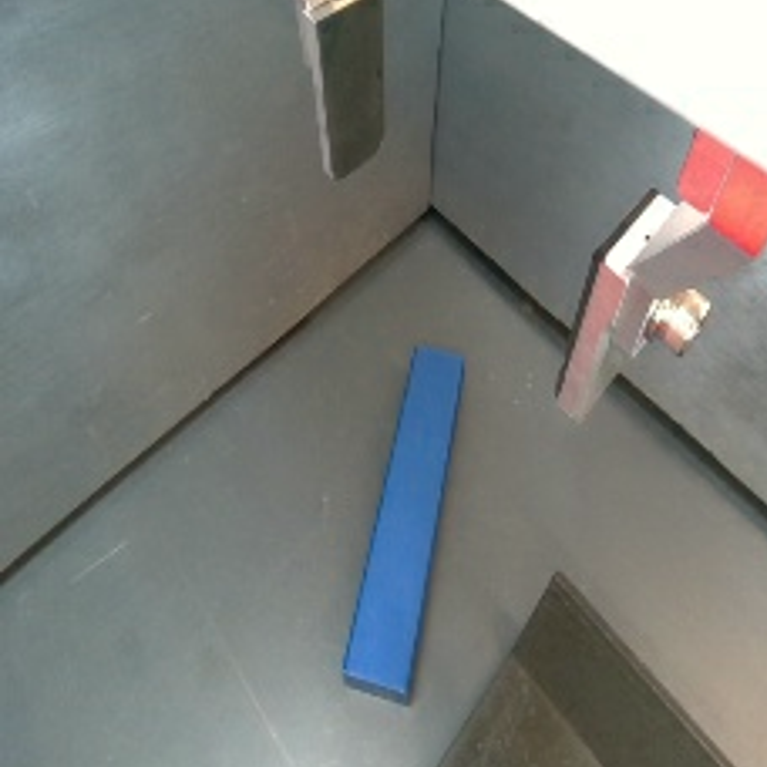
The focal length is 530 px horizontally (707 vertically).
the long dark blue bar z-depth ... 25 centimeters.
